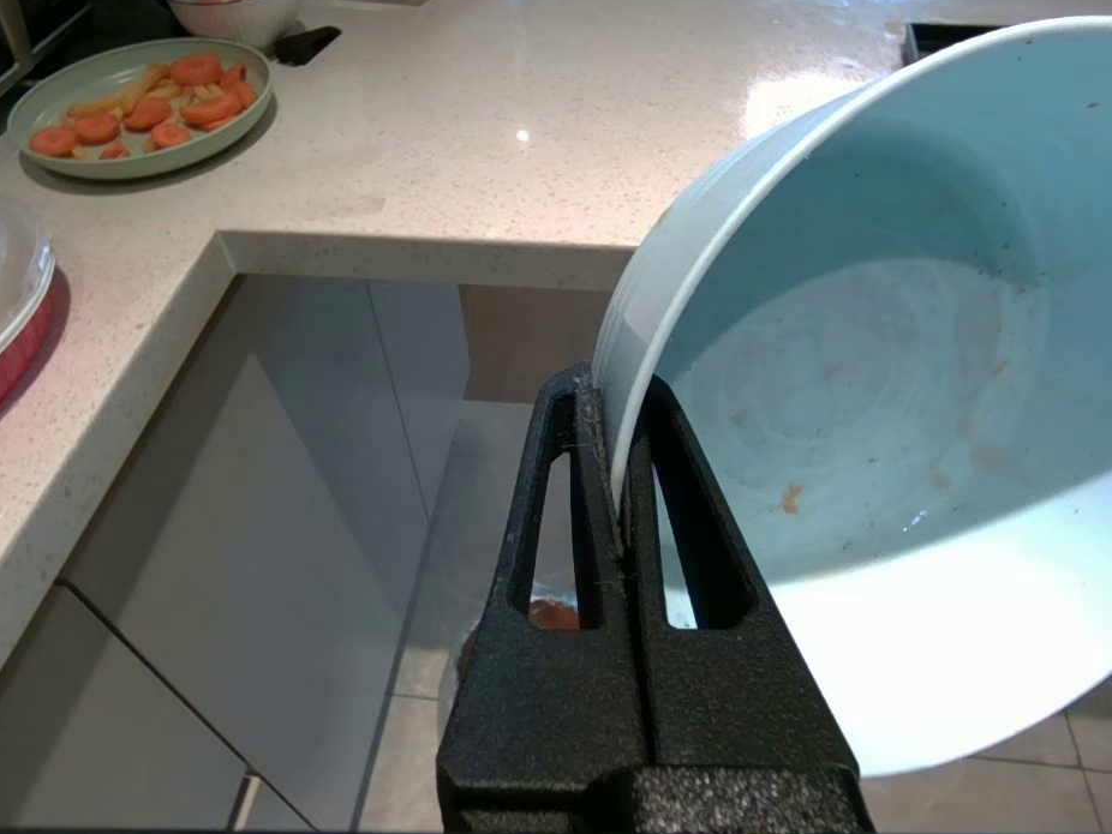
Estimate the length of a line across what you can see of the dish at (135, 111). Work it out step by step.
Real size ≈ 19.1 cm
Edge pixels: (10, 134), (269, 87)
Size in pixels = sqrt((269 - 10)^2 + (134 - 87)^2) = 263 px
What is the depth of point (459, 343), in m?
1.277
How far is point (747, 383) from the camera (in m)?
0.198
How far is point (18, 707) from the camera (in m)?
0.394
